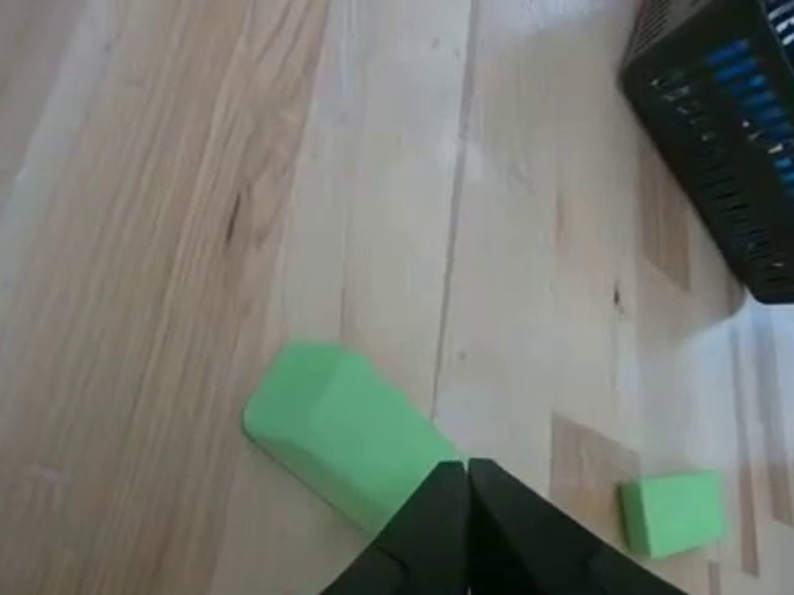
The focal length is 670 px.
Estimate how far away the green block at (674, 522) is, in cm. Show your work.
Physical size: about 2.1 cm
Edges: (669, 478), (678, 551)
Size in pixels = sqrt((678 - 669)^2 + (551 - 478)^2) = 74 px
Distance from the camera = focal length * physical size / size in pixels = 670 * 2.1 / 74 = 19.0 cm
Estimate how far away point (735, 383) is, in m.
0.274
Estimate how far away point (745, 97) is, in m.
0.231
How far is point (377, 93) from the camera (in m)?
0.155
